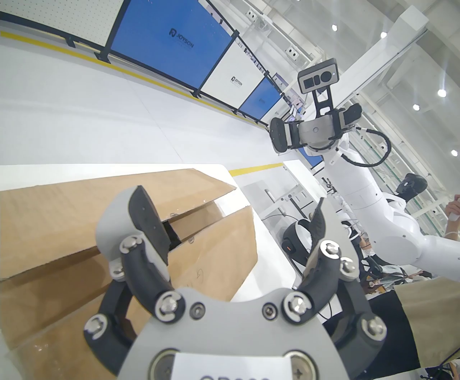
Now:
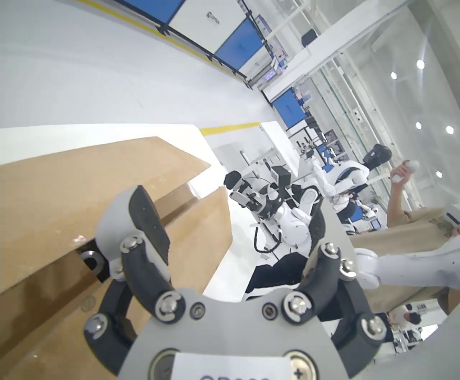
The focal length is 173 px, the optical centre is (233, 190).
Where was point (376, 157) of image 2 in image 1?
[410, 187]
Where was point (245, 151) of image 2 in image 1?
[270, 189]
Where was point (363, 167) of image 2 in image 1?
[398, 198]
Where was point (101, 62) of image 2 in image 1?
[147, 122]
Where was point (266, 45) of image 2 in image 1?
[284, 97]
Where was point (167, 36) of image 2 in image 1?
[199, 98]
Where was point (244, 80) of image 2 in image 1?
[265, 127]
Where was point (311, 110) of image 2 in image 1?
hidden
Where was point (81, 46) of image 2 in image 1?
[132, 110]
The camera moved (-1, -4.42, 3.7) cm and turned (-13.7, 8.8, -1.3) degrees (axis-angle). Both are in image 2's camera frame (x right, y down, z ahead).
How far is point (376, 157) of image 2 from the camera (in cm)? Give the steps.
Same point in image 1: (410, 187)
Lens distortion: too large to triangulate
Depth ≈ 160.9 cm
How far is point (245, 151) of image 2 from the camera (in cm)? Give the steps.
Same point in image 1: (270, 189)
Lens distortion: small
With the camera's turn undone = (270, 189) rotated by (13.7, -8.8, 1.3) degrees = (244, 148)
Shift in y = 148 − 151 = -3 px, too small to triangulate
Depth ≈ 277.5 cm
